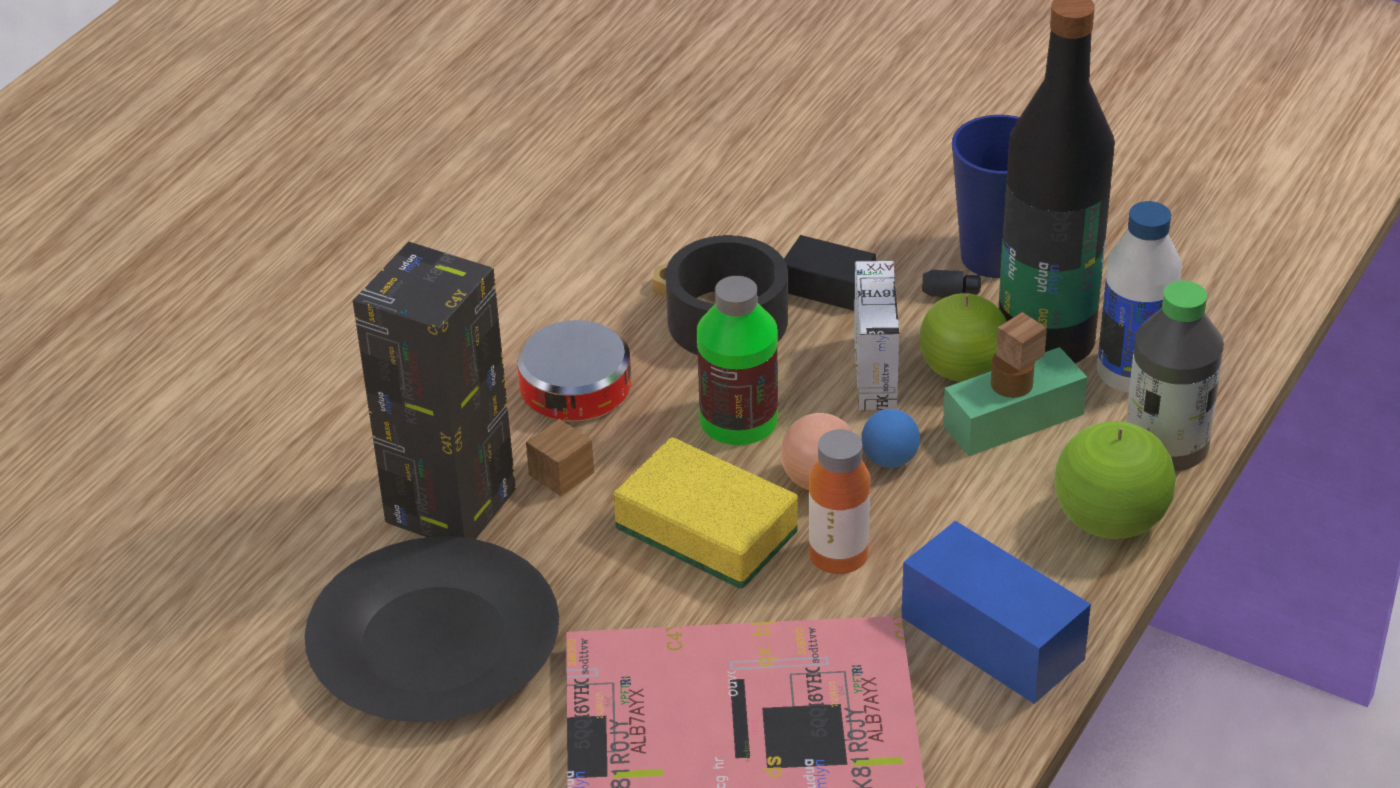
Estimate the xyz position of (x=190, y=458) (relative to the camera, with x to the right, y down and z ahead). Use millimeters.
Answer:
(-378, 48, 1933)

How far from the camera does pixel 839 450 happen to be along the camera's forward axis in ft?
5.80

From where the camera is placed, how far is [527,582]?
1.81 metres

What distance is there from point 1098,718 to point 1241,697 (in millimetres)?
165

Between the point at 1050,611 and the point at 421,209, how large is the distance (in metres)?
0.70

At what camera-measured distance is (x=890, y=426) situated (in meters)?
1.88

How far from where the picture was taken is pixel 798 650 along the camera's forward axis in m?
1.75

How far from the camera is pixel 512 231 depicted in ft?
6.98

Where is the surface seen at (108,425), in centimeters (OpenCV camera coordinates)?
(-44.5, 2.4, 196.3)

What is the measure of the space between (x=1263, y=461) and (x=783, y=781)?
1229 millimetres

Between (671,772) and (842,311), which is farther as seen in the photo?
(842,311)

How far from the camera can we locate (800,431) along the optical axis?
1.86 meters

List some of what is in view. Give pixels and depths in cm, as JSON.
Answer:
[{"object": "cylinder", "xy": [1011, 378], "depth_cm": 189.1}]

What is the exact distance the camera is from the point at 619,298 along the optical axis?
2060 millimetres

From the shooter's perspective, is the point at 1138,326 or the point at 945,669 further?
the point at 1138,326

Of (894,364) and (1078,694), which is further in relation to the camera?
(894,364)

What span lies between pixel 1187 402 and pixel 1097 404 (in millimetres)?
112

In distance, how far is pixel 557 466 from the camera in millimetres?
1872
